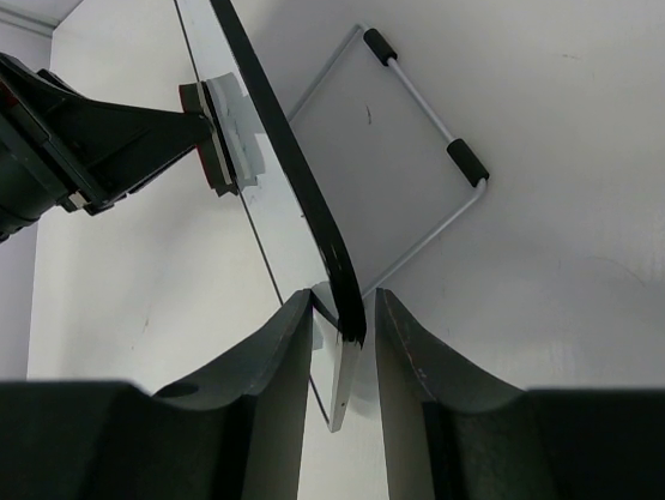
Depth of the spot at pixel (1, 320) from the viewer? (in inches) 34.9in.
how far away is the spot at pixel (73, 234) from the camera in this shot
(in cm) 71.6cm.
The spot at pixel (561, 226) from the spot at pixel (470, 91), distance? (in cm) 8.7cm.
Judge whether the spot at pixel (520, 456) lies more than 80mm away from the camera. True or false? False.
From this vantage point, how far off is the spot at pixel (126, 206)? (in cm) 57.1cm.
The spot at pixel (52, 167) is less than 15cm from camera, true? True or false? False.
